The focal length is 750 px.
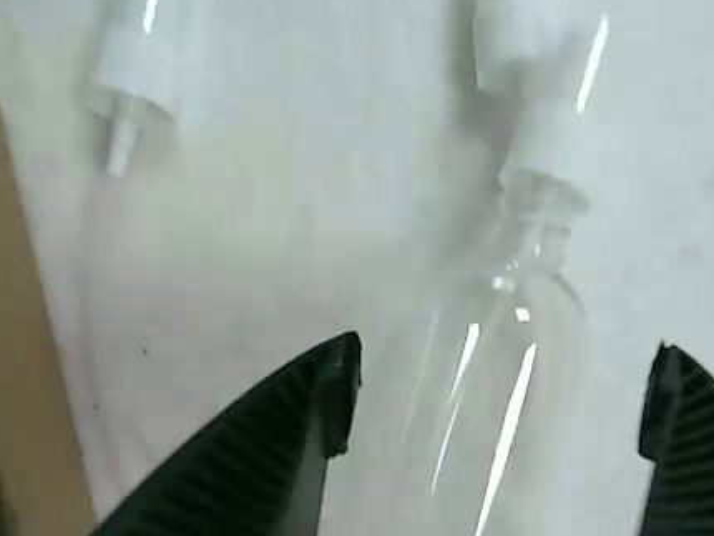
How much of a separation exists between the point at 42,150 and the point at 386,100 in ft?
0.308

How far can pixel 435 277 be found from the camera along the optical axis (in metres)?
0.202

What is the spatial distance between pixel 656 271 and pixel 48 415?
0.159 m

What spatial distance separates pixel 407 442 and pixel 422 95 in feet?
0.312

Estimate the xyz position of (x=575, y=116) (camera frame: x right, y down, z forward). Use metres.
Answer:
(0.060, -0.042, 0.202)

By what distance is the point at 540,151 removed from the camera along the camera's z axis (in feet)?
0.647

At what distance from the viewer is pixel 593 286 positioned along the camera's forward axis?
19.9 centimetres

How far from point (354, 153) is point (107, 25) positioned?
7.7cm

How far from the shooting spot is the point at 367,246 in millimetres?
204

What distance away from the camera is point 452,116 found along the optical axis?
208 mm

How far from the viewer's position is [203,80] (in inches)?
8.39

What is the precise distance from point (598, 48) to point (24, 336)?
6.54 inches

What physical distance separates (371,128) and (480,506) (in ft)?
0.348

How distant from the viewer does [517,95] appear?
0.207m

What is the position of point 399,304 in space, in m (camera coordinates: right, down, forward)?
(0.011, 0.010, 0.201)

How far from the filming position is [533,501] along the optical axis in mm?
191

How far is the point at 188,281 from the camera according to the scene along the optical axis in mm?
205

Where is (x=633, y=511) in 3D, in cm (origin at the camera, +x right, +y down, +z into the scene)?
(7.2, 6.4, 18.9)
